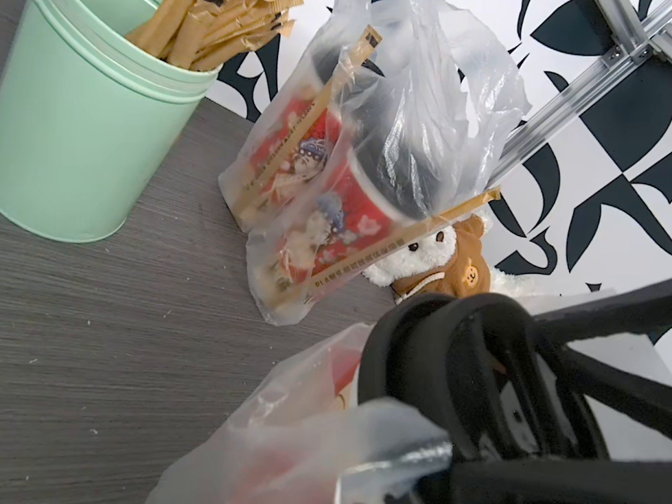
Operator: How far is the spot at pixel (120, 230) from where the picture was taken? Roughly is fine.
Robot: 37 cm
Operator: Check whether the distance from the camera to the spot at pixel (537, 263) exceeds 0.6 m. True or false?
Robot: True
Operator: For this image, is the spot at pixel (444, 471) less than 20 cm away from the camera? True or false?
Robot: True
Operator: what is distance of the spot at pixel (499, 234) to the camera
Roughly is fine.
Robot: 83 cm
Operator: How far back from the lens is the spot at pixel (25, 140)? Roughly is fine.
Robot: 27 cm
